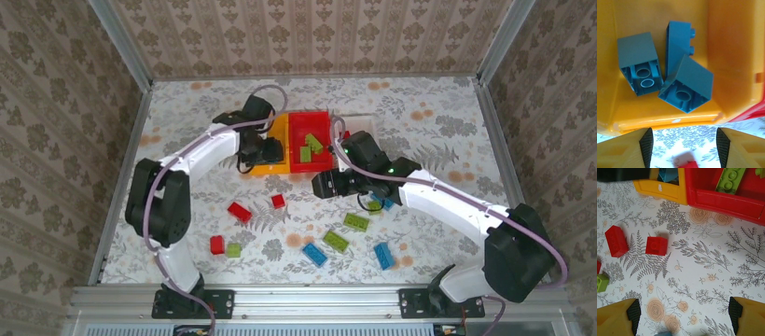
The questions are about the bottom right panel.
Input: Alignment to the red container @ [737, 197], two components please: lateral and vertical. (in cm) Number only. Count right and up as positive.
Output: (6.7, 6.1)
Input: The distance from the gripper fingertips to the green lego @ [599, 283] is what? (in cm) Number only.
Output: 28.2
